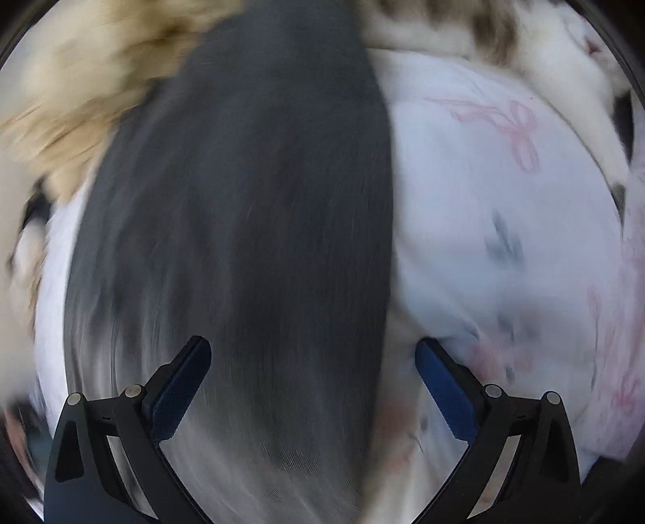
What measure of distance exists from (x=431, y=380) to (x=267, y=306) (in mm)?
84

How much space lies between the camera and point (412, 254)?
10.4 cm

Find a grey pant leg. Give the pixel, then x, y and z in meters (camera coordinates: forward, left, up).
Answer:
(250, 226), at (0.133, 0.035, 0.023)

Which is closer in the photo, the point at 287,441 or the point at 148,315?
the point at 287,441

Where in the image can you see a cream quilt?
(77,93)

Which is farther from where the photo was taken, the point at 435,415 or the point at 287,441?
the point at 287,441

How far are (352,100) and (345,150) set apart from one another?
0.042 m

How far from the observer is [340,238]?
0.379 ft

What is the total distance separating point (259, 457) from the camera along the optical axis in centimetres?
11.1

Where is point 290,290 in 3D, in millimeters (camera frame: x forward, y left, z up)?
(120, 11, -11)

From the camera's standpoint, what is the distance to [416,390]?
0.093m

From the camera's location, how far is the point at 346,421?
0.100 metres

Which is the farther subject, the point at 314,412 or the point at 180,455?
the point at 180,455

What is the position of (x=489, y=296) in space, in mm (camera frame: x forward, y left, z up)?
(88, -77, -12)

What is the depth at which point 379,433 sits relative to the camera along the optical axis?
3.71 inches

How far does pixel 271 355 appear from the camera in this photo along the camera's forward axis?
0.383 ft

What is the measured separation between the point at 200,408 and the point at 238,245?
0.105m

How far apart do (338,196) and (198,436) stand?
6.93 inches

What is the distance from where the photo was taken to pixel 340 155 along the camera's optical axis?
0.406 feet
